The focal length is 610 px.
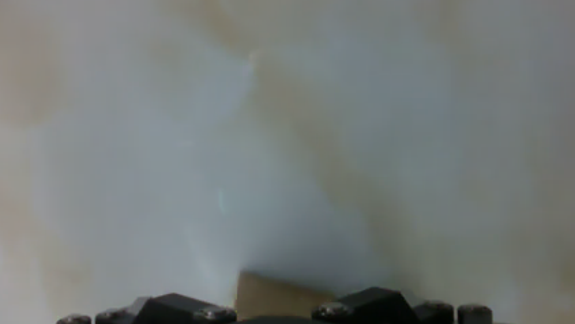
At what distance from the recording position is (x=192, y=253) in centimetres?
35.4

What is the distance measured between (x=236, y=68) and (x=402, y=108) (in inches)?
3.76

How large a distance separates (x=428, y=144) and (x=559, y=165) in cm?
7.6

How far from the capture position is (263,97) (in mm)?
340

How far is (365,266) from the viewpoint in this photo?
1.179 feet

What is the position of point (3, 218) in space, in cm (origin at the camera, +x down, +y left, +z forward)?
(3.1, 15.8, 34.7)

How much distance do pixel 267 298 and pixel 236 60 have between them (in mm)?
134

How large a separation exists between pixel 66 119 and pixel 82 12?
5.9 centimetres

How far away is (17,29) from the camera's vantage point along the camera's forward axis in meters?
0.328

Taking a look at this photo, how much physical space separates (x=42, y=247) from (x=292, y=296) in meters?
0.143

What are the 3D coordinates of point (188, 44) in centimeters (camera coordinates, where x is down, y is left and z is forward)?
(-6.4, 5.4, 33.3)

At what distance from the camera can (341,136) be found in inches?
13.59

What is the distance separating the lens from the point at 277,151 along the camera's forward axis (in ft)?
1.134

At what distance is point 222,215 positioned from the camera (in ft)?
1.151

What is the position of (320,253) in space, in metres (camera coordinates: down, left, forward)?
(0.053, -0.019, 0.357)

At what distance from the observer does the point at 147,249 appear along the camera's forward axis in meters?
0.353

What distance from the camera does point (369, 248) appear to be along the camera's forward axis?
358mm

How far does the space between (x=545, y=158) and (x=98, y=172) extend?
252 millimetres
